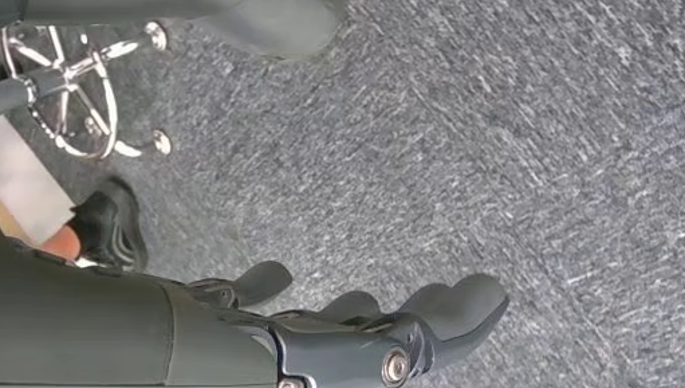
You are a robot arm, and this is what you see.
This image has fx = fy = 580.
- Please identify which of pixel 563,238 and pixel 451,387 is nearest the camera.
- pixel 563,238
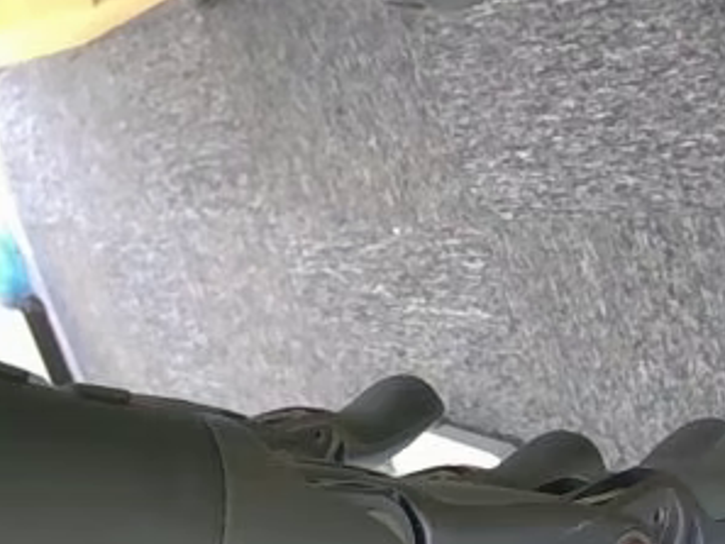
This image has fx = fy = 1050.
- Please identify which of pixel 42,237 and pixel 142,311 is nearest the camera.
- pixel 142,311
